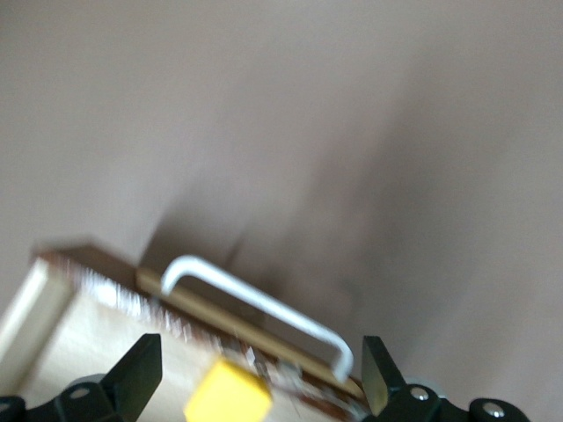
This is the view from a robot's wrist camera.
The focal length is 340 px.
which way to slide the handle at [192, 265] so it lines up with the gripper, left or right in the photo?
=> Right.
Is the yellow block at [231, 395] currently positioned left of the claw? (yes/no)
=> Yes.
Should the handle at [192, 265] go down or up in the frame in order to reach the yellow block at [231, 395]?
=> Down.
